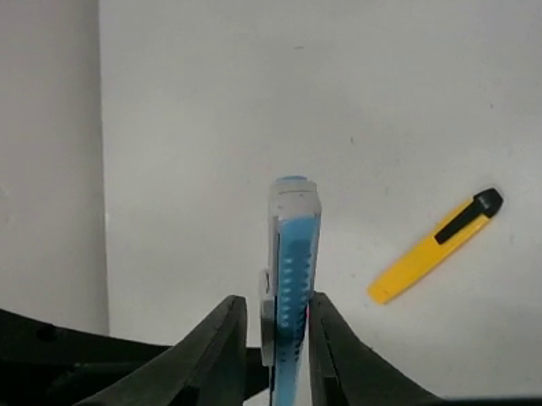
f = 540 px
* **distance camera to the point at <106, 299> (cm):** 77.4
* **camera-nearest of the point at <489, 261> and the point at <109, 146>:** point at <489, 261>
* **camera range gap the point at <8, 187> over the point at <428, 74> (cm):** 40.7
